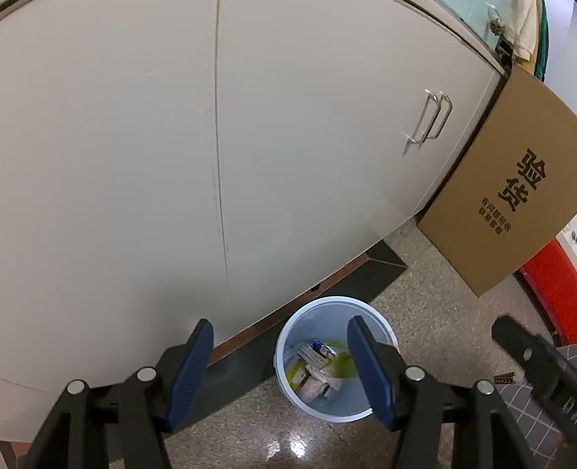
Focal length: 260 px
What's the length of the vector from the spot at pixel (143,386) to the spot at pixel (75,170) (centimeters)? 13.5 cm
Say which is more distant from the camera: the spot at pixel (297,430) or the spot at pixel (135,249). the spot at pixel (297,430)
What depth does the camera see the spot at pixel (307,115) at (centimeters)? 22.0 cm
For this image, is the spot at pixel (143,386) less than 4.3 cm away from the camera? no
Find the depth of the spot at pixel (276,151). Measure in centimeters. 23.4 cm
